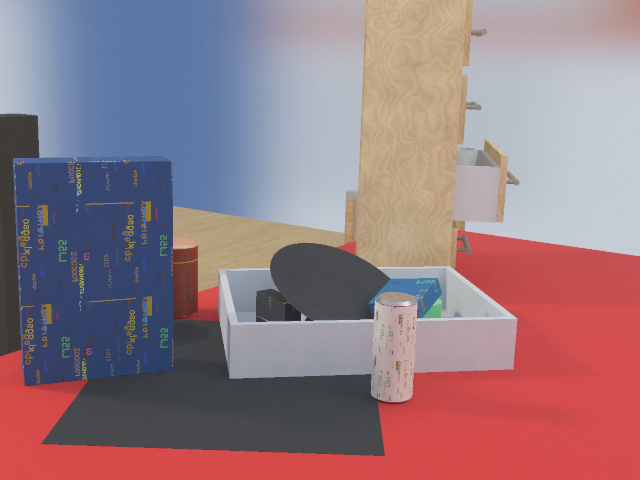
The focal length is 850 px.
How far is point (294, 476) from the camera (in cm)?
88.1
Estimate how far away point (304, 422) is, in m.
1.010
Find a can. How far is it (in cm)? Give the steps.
Position in the image: (393, 347)
Edges: (390, 403), (396, 292)
Span in pixels = √((396 − 390)² + (403 − 292)²) = 111 px
Physical span ≈ 13.9 cm
Depth = focal length × physical span / span in pixels = 850 × 13.9 / 111 = 106.4 cm
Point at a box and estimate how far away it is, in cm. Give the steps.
Position in the image: (94, 266)
Edges: (92, 157), (97, 378)
Span in pixels = √((97 − 92)² + (378 − 157)²) = 221 px
Physical span ≈ 29.1 cm
Depth = focal length × physical span / span in pixels = 850 × 29.1 / 221 = 111.9 cm
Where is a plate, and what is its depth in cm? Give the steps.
Position in the image: (326, 281)
Edges: (271, 260), (368, 302)
Span in pixels = √((368 − 271)² + (302 − 260)²) = 106 px
Physical span ≈ 16.3 cm
Depth = focal length × physical span / span in pixels = 850 × 16.3 / 106 = 130.7 cm
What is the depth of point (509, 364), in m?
1.204
